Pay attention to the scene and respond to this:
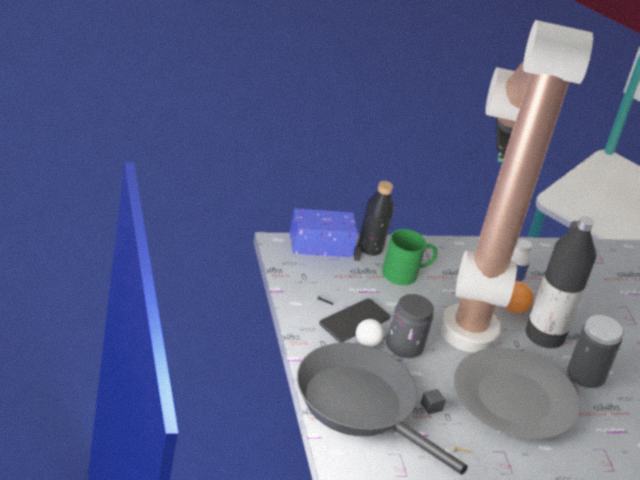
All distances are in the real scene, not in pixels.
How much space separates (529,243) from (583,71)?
25.24 inches

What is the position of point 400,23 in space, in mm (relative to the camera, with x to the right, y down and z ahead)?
(315, -847, 5728)

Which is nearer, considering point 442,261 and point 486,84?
point 442,261

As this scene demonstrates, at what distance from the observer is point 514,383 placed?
2985 millimetres

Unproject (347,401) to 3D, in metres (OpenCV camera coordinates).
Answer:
(0.054, 0.315, 2.856)

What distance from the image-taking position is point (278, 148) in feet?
16.07

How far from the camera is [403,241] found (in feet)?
10.50

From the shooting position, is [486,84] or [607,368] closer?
[607,368]

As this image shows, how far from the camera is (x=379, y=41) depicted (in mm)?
5587

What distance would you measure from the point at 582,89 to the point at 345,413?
3043 mm

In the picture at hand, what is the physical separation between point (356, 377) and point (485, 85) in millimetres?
2746

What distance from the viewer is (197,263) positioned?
171.19 inches

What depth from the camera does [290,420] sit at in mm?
3901

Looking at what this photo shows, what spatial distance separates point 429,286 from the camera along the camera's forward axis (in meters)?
3.19

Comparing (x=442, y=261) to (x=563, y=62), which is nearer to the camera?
(x=563, y=62)

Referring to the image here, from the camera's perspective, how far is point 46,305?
13.406 ft

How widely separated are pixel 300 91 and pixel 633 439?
256.0 centimetres
